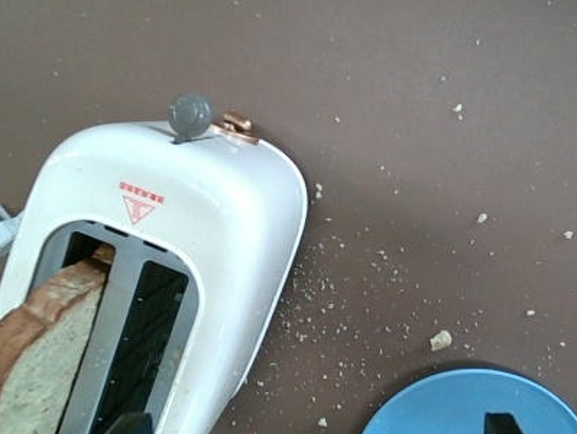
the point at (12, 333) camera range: 26 cm
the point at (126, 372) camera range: 32 cm
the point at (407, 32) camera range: 41 cm
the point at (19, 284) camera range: 32 cm
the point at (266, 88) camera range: 44 cm
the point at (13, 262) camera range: 32 cm
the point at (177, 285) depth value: 31 cm
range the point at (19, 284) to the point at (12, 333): 6 cm
